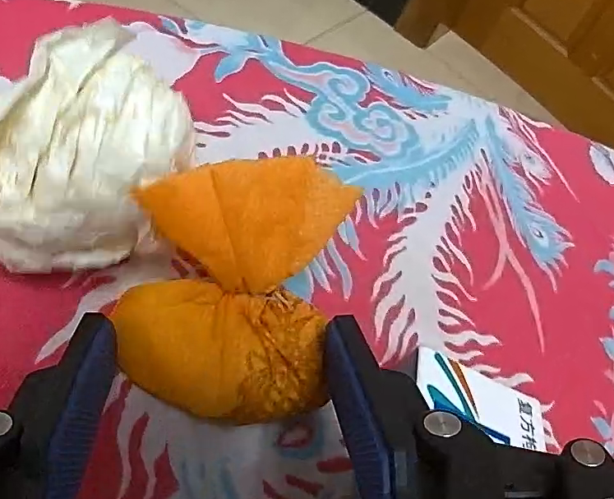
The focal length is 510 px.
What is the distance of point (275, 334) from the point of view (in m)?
0.117

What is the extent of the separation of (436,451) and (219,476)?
0.066 metres

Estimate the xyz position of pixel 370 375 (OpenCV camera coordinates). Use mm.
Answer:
(13, 25, 100)

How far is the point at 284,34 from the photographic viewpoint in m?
1.155

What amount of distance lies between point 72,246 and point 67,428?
53 mm

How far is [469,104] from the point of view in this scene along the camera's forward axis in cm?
24.6

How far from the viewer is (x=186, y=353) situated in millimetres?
114

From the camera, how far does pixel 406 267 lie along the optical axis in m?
0.176

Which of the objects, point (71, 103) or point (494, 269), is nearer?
point (71, 103)

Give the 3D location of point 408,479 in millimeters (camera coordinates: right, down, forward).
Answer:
(17, 37, 76)

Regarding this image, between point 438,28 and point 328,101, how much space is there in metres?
1.315

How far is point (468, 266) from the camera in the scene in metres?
0.188

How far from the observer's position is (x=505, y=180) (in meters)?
0.225

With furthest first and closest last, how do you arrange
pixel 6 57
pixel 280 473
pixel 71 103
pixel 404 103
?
pixel 404 103, pixel 6 57, pixel 280 473, pixel 71 103

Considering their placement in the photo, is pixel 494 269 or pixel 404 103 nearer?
pixel 494 269

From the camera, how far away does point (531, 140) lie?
0.254 meters

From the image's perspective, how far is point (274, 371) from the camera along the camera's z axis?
0.380 ft

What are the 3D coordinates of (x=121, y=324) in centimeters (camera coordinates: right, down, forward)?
(-4.5, 1.9, 11.8)

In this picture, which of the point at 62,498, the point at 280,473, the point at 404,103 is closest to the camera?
the point at 62,498

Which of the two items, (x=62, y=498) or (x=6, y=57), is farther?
(x=6, y=57)

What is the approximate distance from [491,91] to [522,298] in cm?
130.3

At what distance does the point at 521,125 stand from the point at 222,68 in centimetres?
16.7

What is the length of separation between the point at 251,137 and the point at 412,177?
0.067 metres
